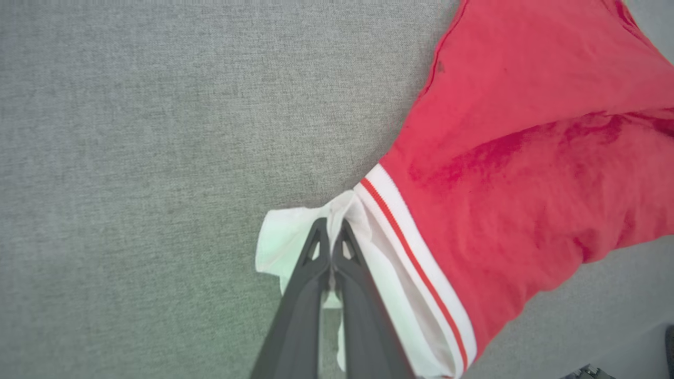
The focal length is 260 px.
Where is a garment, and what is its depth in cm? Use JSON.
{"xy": [518, 185], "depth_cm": 14.3}
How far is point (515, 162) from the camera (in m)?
0.146
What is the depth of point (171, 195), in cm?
12.0
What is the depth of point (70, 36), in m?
0.120
